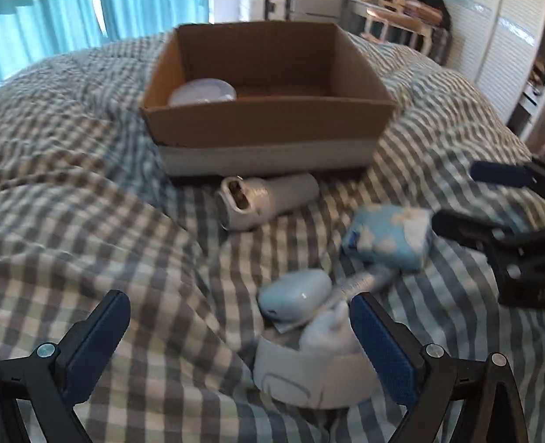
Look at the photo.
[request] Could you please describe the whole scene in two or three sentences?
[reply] A rumpled cloth with dark and light stripes covers the surface, and an open brown box with a pale lower front stands toward the back. Several small objects in white, grey and pale blue are scattered in front of the box. The two dark fingers of a gripper extend into the view from the bottom, and part of a black object is visible at the right edge.
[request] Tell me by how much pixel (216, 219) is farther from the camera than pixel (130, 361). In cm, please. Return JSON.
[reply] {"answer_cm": 13.4}
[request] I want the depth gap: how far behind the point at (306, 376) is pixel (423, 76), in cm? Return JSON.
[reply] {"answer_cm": 30.2}
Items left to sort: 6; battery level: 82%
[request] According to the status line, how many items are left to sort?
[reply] 6 items
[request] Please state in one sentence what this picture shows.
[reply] The picture shows a gripper with dark fingers above a striped cloth, on which several small pale objects lie in front of an open brown box.
